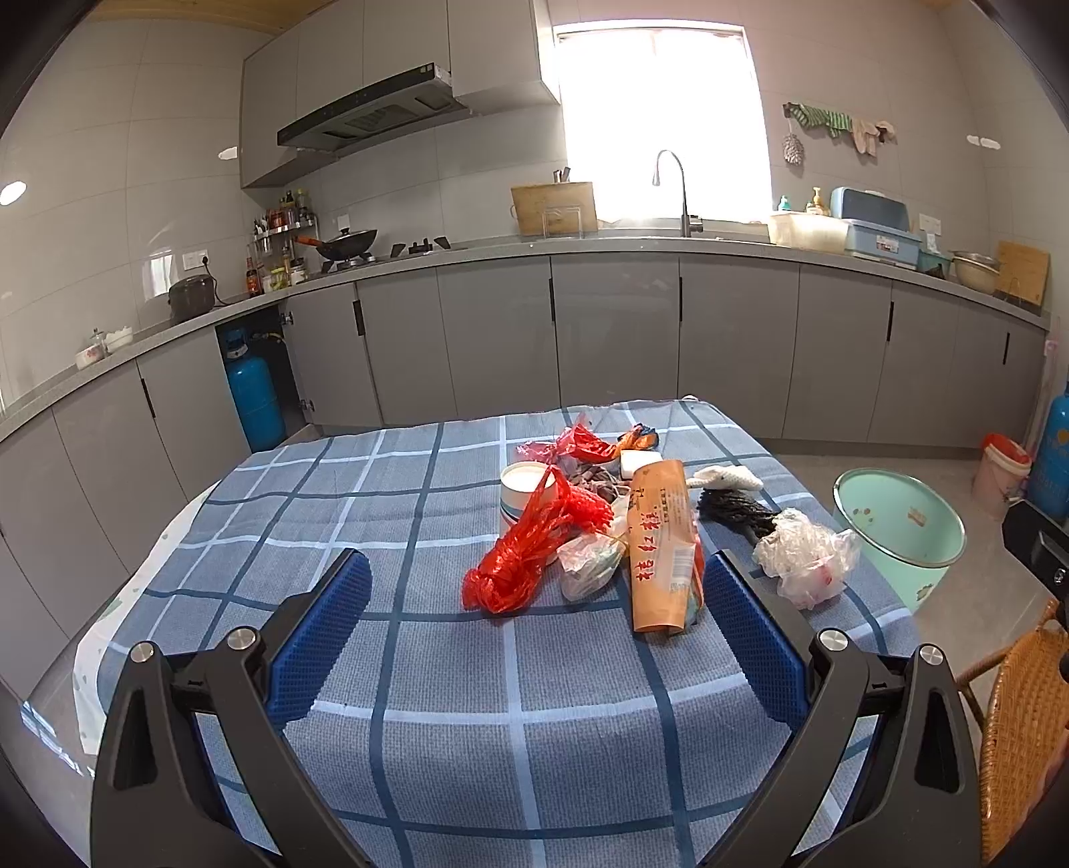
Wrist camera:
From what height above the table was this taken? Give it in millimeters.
~287 mm
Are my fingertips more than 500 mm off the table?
No
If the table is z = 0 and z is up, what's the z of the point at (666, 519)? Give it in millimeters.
~55 mm
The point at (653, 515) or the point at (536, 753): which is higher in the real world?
The point at (653, 515)
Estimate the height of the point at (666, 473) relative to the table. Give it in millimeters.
~86 mm
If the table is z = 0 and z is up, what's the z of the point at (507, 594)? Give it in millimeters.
~23 mm
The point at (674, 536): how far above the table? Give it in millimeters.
~47 mm
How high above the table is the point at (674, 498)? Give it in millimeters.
~72 mm
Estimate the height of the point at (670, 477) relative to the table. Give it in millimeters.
~84 mm
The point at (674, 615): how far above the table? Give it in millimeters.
~31 mm
